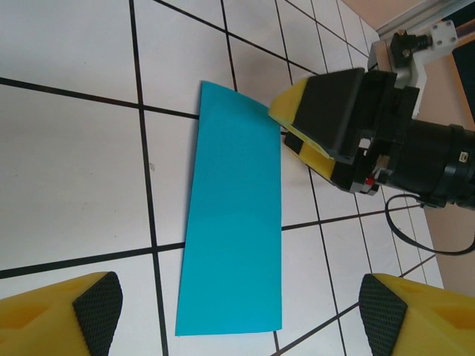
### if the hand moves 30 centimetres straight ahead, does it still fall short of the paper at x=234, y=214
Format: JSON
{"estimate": false}

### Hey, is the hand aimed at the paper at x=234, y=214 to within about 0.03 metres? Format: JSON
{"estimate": false}

